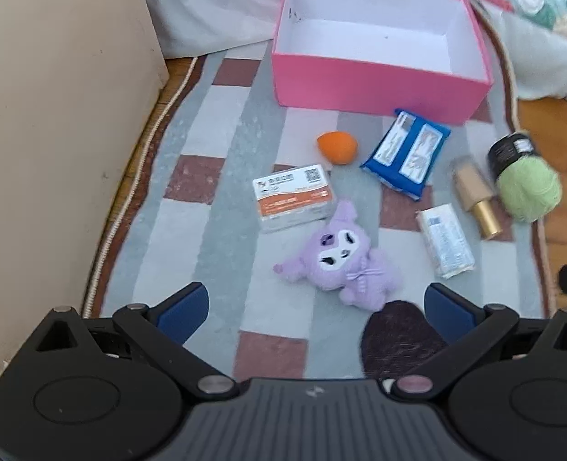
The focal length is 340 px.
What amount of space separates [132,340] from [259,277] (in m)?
0.264

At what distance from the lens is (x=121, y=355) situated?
0.090m

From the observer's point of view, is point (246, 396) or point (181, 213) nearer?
point (246, 396)

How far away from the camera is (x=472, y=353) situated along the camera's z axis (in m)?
0.068

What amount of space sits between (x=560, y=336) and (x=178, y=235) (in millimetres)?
352

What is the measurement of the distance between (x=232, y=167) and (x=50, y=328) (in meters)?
0.334

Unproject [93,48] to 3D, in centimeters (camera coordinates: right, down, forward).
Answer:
(-25.7, -23.2, 35.2)

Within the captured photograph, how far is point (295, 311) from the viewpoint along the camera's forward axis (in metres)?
0.326

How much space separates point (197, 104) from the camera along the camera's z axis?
1.453 ft

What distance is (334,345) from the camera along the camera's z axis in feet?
1.010

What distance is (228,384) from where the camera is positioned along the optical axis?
2.59 inches

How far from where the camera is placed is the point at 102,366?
6.7cm

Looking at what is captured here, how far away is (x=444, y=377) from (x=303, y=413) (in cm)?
3.1

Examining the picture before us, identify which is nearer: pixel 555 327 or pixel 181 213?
pixel 555 327

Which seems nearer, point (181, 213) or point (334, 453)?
point (334, 453)

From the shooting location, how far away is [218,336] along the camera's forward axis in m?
0.317

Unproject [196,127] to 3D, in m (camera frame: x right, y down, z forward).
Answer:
(-0.116, -0.133, 0.425)

